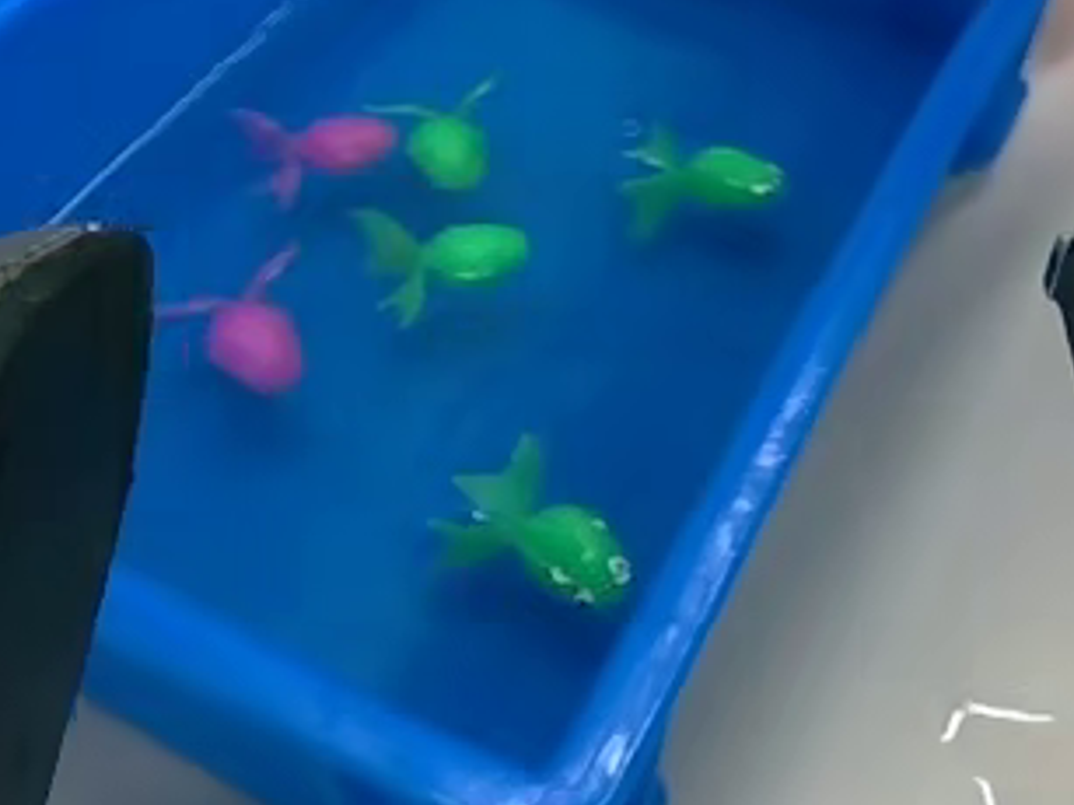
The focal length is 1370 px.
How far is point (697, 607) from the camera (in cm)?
18.3
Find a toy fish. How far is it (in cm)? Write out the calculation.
Location: (722, 176)
Edges: (622, 189), (755, 155)
Size in pixels = sqrt((755 - 622)^2 + (189 - 155)^2) = 137 px
Physical size: about 3.2 cm
Distance from the camera = focal length * physical size / size in pixels = 1370 * 3.2 / 137 = 32.0 cm
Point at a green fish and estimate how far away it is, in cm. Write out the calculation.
Location: (561, 544)
Edges: (472, 477), (578, 603)
Size in pixels = sqrt((578 - 472)^2 + (603 - 477)^2) = 165 px
Physical size: about 3.1 cm
Distance from the camera = focal length * physical size / size in pixels = 1370 * 3.1 / 165 = 25.7 cm
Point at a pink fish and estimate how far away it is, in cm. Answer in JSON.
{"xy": [250, 341], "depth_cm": 27.4}
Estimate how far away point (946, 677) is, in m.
0.24
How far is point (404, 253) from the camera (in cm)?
30.2
